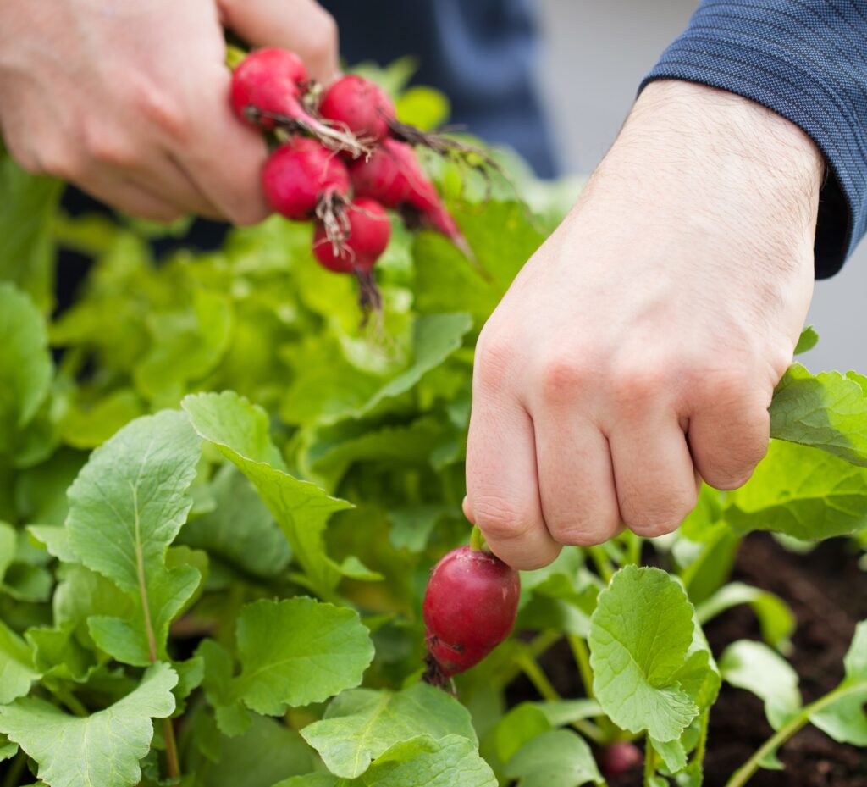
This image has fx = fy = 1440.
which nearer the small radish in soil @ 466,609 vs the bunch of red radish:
the small radish in soil
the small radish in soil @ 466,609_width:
2.7 centimeters
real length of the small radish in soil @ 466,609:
4.1 centimeters
